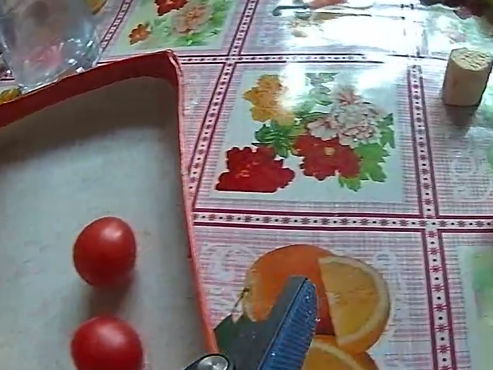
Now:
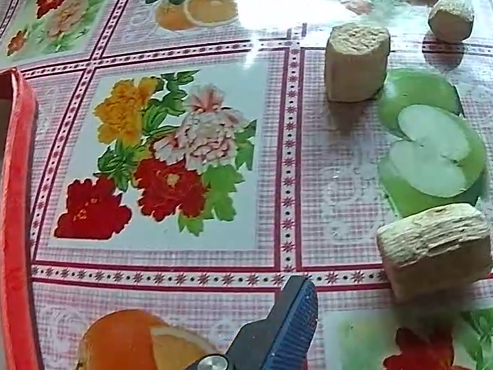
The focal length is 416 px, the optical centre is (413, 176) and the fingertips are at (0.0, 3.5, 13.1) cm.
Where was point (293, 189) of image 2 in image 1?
[427, 163]
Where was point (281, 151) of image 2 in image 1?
[415, 136]
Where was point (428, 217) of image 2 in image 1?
out of view
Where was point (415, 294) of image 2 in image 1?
out of view
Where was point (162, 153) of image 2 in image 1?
[316, 131]
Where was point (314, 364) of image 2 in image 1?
[453, 281]
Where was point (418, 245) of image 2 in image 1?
out of view
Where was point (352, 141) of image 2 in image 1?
[466, 133]
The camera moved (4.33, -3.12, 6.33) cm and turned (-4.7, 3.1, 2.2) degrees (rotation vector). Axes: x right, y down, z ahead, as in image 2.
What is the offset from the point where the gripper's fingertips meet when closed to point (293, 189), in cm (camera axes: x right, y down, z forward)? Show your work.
In image 1: (427, 163)
Lens distortion: small
With the camera's turn undone = (427, 163) rotated by (4.7, -3.1, -2.2) degrees = (403, 129)
Disparity in x = 403 - 293 = 110 px
Pixels from centre = 403 - 413 = -10 px
Depth = (focal length × move right - pixels from centre × move ahead) / disparity = (416 × 4.33 - (-10) × 6.33) / 110 = (1801.28 - (-63.3)) / 110 = 1864.58 / 110 = 17.0 cm
Right of the camera = (x - centre x) × depth / focal length = (293 - 413) × 17.0 / 416 = -4.9 cm
Down from the camera = (y - centre y) × depth / focal length = (189 - 176) × 17.0 / 416 = 0.5 cm
From the fingertips = (right, down, depth) - fingertips = (-4.9, 0.5, 17.0) - (0.0, 3.5, 13.1) = (-4.9, -3.0, 3.9) cm
If I closed now, would that point be between the fingertips? no
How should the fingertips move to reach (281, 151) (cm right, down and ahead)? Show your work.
In image 1: (415, 136)
Lens distortion: small
With the camera's turn undone = (415, 136) rotated by (4.7, -3.1, -2.2) degrees = (390, 102)
Disparity in x = 390 - 281 = 109 px
Pixels from centre = 390 - 413 = -23 px
Depth = (focal length × move right - pixels from centre × move ahead) / disparity = (416 × 4.33 - (-23) × 6.33) / 109 = (1801.28 - (-145.59)) / 109 = 1946.87 / 109 = 17.9 cm
Right of the camera ≈ -5.9 cm
Down from the camera ≈ -1.1 cm
From the fingertips = (right, down, depth) - fingertips = (-5.9, -1.1, 17.9) - (0.0, 3.5, 13.1) = (-5.9, -4.6, 4.8) cm
If I closed now, would that point be between the fingertips? no
